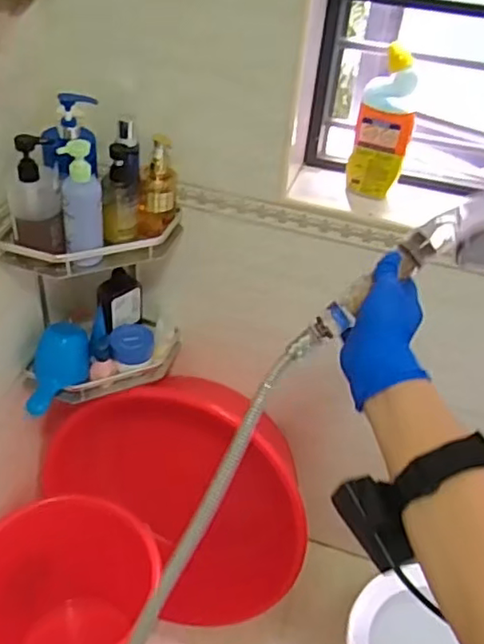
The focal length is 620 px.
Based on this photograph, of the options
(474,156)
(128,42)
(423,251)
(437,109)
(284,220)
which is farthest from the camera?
(437,109)

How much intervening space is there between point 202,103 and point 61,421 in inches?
28.54

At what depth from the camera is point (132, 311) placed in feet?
3.988

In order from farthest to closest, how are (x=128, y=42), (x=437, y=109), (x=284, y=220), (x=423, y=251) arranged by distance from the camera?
1. (x=437, y=109)
2. (x=284, y=220)
3. (x=128, y=42)
4. (x=423, y=251)

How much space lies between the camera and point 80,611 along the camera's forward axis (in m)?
1.301

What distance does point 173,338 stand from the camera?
124.9 centimetres

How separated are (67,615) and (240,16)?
119.5cm

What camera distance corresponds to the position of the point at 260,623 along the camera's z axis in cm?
140.4

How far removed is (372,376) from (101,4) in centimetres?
74.1

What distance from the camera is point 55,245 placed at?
982 millimetres

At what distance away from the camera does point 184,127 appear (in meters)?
1.031

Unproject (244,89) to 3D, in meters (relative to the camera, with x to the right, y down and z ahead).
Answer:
(0.004, -0.361, 0.972)

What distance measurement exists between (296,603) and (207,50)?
1.152 meters

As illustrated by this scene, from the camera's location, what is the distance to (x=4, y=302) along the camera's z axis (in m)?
1.073

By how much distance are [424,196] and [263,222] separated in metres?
0.273

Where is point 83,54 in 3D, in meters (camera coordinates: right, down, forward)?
(-0.246, -0.415, 0.965)

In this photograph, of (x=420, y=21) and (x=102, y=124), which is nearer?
(x=102, y=124)

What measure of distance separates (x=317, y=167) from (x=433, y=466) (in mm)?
833

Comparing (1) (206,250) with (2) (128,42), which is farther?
(1) (206,250)

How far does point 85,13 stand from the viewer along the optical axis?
0.932 m

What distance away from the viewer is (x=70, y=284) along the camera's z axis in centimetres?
127.8

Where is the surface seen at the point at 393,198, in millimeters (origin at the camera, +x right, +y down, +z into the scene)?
(254, -208, 1054)

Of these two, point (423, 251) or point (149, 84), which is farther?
point (149, 84)
